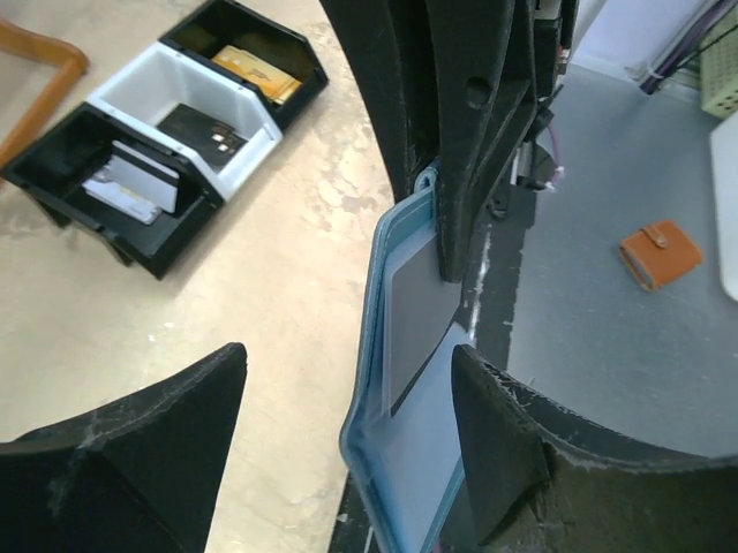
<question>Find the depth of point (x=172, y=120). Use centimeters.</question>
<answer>Close to 58.2 cm.</answer>
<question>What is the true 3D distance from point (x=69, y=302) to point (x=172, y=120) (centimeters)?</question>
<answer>Best guess: 26.2 cm.</answer>
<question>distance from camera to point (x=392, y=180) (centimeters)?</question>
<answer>About 15.9 cm.</answer>
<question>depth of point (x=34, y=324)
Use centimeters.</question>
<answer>Looks like 46.6 cm.</answer>
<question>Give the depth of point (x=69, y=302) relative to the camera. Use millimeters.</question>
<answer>Somewhere near 481 mm.</answer>
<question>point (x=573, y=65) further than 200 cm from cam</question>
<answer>no</answer>
